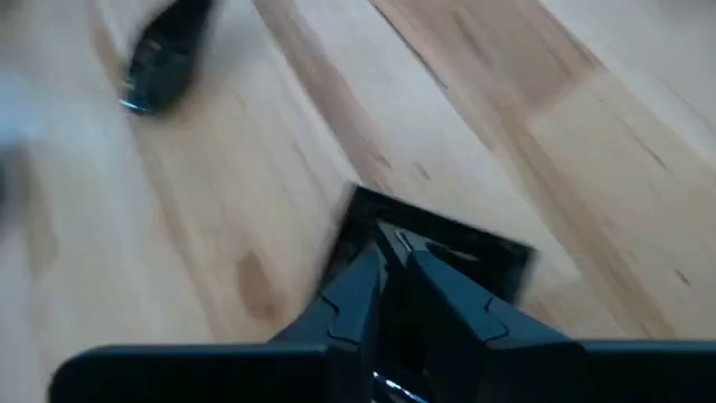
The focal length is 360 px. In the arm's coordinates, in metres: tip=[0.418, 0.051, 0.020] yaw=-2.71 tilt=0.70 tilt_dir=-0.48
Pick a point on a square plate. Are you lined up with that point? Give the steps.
Square plate: at (448, 249)
Spot straight below the gripper: (404, 265)
Gap right in the picture ≈ 0.012 m
Gap up in the picture ≈ 0.005 m
Picture right, in the arm's axes = (cos(yaw), sin(yaw)) = (cos(-2.71), sin(-2.71)) = (-0.908, -0.418)
Picture up, in the arm's axes = (-sin(yaw), cos(yaw)) = (0.418, -0.908)
Move = gap right * picture right + gap up * picture up = 0.012 * (-0.908, -0.418) + 0.005 * (0.418, -0.908) = (-0.009, -0.010) m
Goal = tip + move = (0.418, 0.051) + (-0.009, -0.010) = (0.409, 0.041) m
Distance to move = sqrt((-0.009)^2 + (-0.010)^2) = 0.013 m
Lined up (within 0.02 m)? 0.013 < 0.02, so yes
